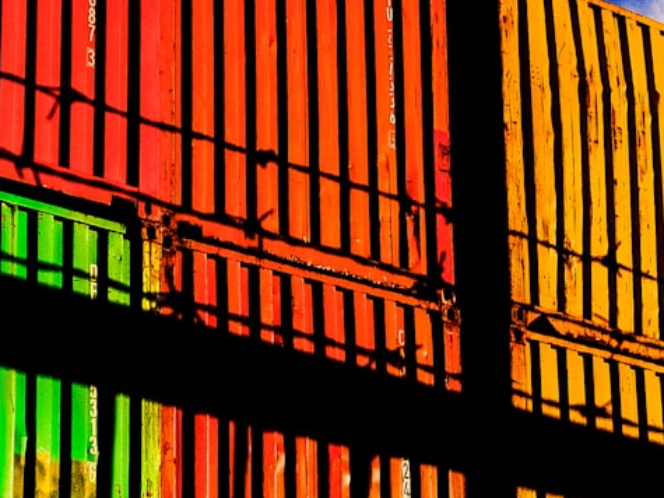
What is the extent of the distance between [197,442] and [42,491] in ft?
5.50

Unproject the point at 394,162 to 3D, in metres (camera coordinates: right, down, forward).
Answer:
(0.65, -0.89, 18.64)

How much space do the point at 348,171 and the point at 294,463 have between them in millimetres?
3130

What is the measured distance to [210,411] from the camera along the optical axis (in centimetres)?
1631

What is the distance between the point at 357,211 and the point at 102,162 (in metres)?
2.91

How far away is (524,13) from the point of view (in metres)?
20.1

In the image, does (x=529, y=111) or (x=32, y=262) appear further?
(x=529, y=111)

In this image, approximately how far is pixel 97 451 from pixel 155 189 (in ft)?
8.50

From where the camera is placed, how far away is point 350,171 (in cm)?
1817

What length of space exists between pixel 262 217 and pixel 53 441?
3234mm

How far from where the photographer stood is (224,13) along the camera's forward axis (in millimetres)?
17647

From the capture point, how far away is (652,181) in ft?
67.6

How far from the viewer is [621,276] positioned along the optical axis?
19.9m

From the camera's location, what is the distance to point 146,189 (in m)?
16.6

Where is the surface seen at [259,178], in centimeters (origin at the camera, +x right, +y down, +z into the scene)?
(-70, -68, 1738)

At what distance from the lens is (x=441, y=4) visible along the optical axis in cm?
1971

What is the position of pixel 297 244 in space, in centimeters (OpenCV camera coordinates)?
(-34, -5, 1742)

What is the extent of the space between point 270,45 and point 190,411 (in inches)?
155

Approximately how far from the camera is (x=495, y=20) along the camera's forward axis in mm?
19724

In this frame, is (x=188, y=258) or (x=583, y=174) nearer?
(x=188, y=258)
